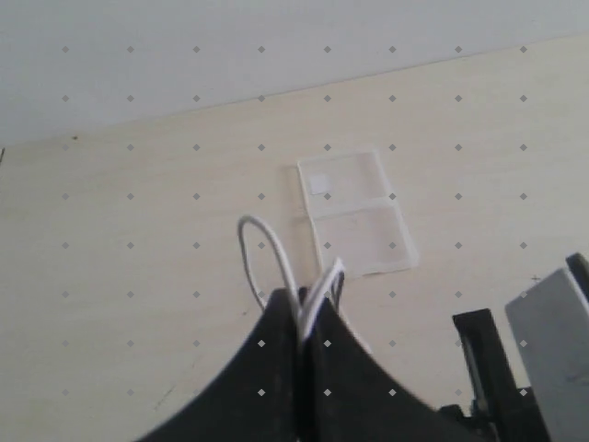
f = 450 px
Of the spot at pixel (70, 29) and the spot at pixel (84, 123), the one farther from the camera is the spot at pixel (84, 123).
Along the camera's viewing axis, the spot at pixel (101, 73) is 64.9 cm out.
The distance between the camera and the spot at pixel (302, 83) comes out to 71.7 cm.
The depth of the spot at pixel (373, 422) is 6.2 cm.
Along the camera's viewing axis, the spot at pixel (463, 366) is 45.2 cm out.
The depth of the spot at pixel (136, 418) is 46.4 cm.
